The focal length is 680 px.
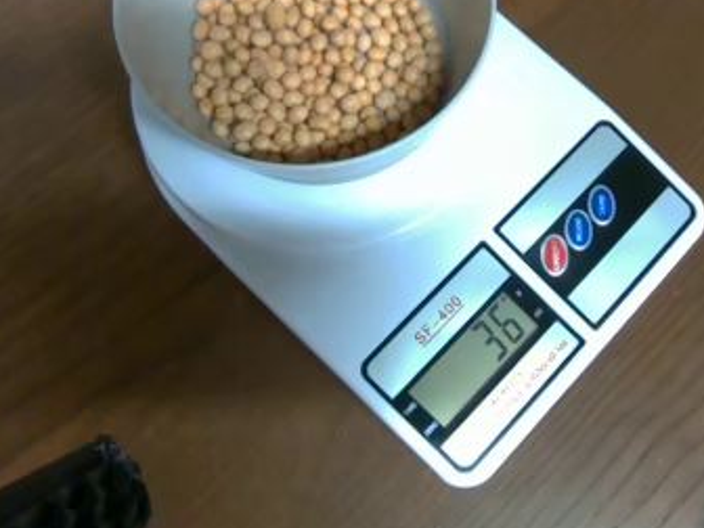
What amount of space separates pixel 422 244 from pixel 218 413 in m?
0.10

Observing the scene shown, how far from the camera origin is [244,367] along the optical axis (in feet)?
0.90

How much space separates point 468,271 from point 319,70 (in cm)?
9.2

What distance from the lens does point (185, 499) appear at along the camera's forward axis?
0.861 ft

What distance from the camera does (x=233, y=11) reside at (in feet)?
0.85

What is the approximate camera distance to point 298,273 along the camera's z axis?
256 mm

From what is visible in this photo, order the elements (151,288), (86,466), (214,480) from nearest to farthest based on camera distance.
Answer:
(86,466), (214,480), (151,288)

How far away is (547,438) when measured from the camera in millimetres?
257

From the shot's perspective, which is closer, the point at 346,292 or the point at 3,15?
the point at 346,292

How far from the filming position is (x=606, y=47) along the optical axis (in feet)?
0.98

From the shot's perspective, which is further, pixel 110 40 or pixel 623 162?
pixel 110 40

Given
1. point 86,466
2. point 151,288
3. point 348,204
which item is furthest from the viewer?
point 151,288

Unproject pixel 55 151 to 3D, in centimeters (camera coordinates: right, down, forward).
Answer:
(-12.1, -4.7, 30.2)

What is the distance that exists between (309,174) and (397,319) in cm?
6.5

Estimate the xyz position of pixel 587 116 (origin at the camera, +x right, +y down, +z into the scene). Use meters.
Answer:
(0.096, -0.060, 0.266)

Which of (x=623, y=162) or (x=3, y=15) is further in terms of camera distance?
(x=3, y=15)

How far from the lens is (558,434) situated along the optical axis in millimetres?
257

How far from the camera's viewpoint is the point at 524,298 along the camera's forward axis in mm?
253

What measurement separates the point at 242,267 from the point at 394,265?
56 mm

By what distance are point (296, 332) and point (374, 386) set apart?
1.35 inches

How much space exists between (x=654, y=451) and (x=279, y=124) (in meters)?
0.19

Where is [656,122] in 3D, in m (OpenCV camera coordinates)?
(0.136, -0.063, 0.287)

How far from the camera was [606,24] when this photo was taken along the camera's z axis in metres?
0.30
